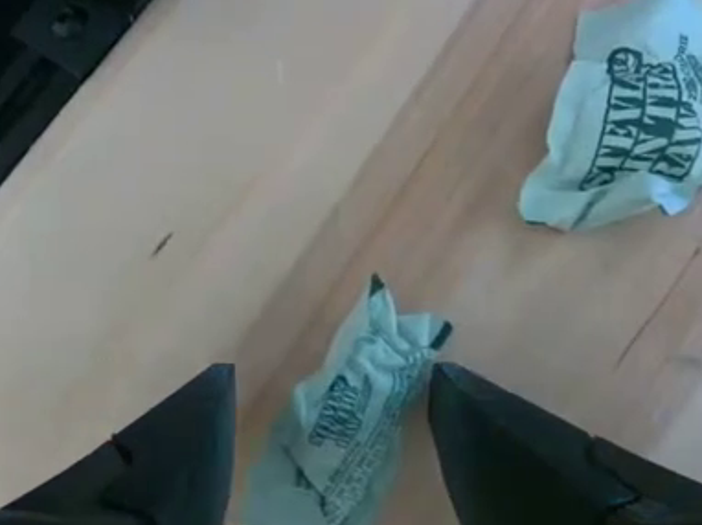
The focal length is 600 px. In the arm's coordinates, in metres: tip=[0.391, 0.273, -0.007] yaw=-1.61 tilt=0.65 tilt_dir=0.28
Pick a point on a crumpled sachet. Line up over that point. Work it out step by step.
Crumpled sachet: pixel (348, 424)
Going straight down, the gripper lands at: (348, 394)
Error right in the image: about 0.001 m
Error up in the image: about -0.005 m
Image right, in the arm's axes = (cos(yaw), sin(yaw)) = (cos(-1.61), sin(-1.61)) = (-0.039, -0.999)
Image up, in the arm's axes = (-sin(yaw), cos(yaw)) = (0.999, -0.039)
Move = error right * image right + error up * image up = 0.001 * (-0.039, -0.999) + (-0.005) * (0.999, -0.039) = (-0.005, -0.001) m
Goal = tip + move = (0.391, 0.273) + (-0.005, -0.001) = (0.386, 0.272) m
Distance to move = sqrt((-0.005)^2 + (-0.001)^2) = 0.005 m
Already lined up (within 0.02 m)? 0.005 < 0.02, so yes
